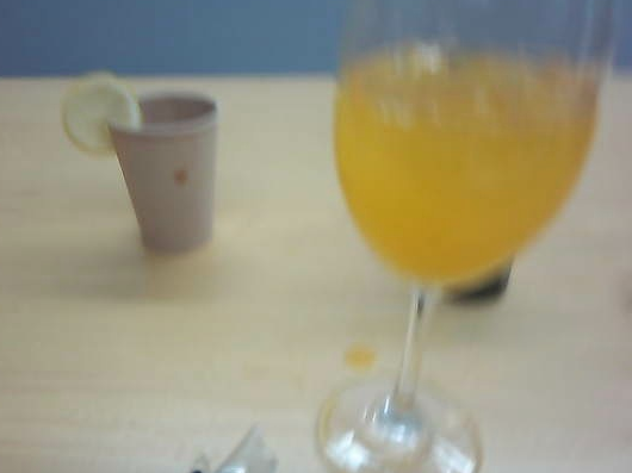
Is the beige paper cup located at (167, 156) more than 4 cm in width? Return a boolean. true
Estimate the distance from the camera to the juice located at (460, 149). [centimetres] 14.0 cm
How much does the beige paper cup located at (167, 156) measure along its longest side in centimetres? 11.1 cm
